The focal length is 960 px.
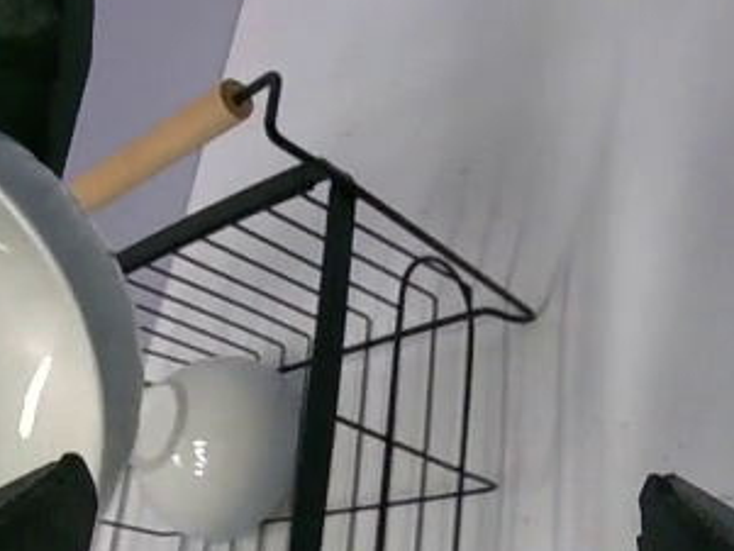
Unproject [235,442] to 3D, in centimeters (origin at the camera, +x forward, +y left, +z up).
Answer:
(54.4, 7.5, -9.6)

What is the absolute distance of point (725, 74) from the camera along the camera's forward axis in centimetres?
47.2

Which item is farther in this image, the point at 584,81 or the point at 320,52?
the point at 320,52

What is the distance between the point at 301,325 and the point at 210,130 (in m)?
0.251

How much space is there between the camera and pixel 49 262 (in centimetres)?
18.7

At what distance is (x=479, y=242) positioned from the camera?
553 millimetres

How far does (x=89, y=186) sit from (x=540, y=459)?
0.259m

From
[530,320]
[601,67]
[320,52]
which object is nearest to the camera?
[530,320]

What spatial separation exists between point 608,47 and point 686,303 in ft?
0.563

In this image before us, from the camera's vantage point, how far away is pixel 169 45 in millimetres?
849

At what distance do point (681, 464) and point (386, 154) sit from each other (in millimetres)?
320

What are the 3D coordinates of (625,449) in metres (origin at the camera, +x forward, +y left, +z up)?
(0.429, -0.119, -0.080)

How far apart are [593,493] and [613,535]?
0.075 ft

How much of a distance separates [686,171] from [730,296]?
0.075 metres

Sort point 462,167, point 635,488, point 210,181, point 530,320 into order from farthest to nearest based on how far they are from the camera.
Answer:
point 210,181, point 462,167, point 530,320, point 635,488

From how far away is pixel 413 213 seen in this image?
23.86 inches

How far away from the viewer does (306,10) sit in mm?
806

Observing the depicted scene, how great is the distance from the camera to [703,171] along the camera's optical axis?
1.507ft

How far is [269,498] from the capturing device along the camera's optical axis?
0.557 meters

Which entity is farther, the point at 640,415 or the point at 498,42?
the point at 498,42

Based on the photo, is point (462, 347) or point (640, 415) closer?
point (640, 415)

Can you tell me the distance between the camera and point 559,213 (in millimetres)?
517

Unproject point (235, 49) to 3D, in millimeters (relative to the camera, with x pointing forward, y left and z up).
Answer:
(874, 115, 198)
